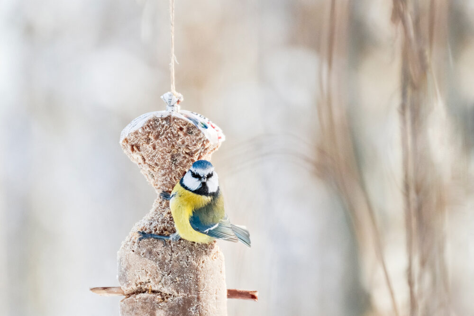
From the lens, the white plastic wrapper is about 65 centimeters away.
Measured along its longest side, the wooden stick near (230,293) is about 18 centimeters.
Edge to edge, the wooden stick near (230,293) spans 1 centimeter.
